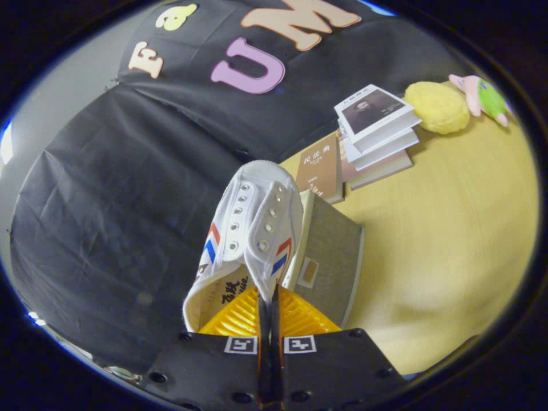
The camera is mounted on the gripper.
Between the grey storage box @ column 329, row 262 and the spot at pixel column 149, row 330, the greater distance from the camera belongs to the spot at pixel column 149, row 330.
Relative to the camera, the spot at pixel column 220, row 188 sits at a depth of 100.7 cm.
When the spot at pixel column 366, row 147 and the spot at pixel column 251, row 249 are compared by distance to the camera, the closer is the spot at pixel column 251, row 249.
